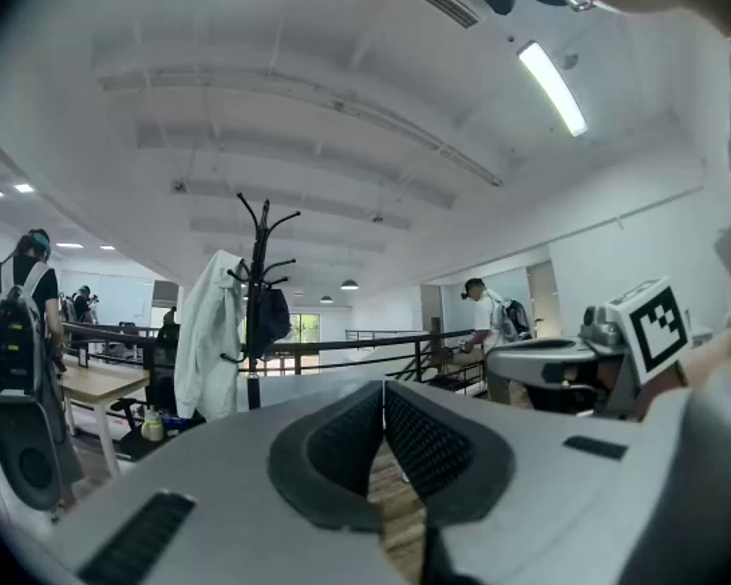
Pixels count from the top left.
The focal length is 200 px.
### How far from the camera would you say the coat at (209, 336) is? Report lengths in m. Leave out the unit.
0.72

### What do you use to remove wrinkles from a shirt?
An iron

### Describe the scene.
This is a wide fisheye view of a bright indoor space with white walls and a white beamed ceiling. Several people wearing gear on their heads or backs stand around the room, near dark railings and a wooden table. Gripper jaws with dark textured pads fill the foreground.

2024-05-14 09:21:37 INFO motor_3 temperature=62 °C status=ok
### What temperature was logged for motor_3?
The logged temperature for motor_3 was 62 °C.

### What's the depth of the point at (260, 285) in this frame? Report lengths in m. Leave out the unit.
0.81

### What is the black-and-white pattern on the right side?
A square fiducial marker

